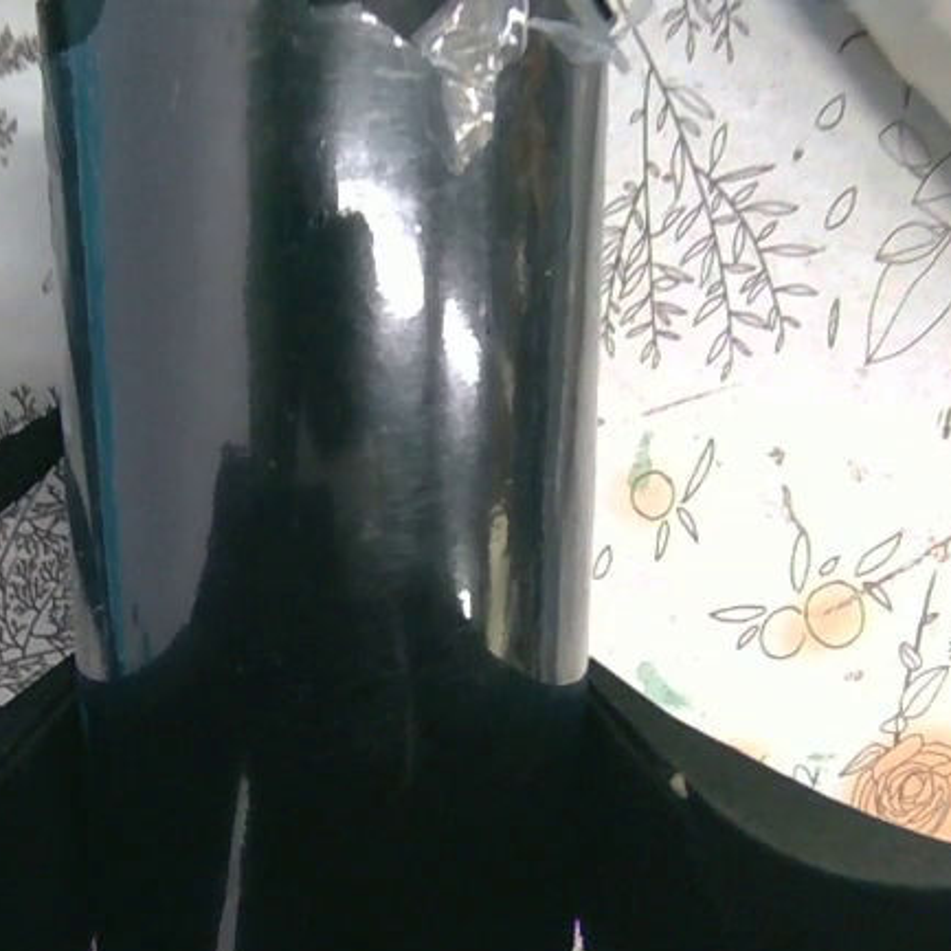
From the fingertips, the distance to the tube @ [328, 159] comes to 3.3 inches.
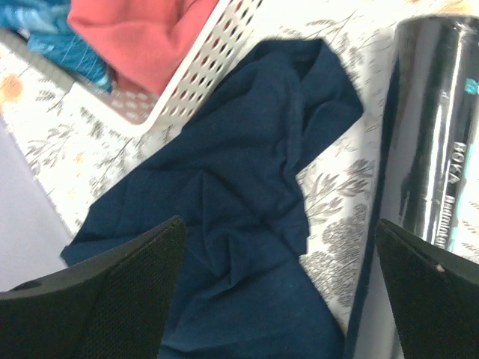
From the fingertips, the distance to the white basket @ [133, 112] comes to 6.0 inches.
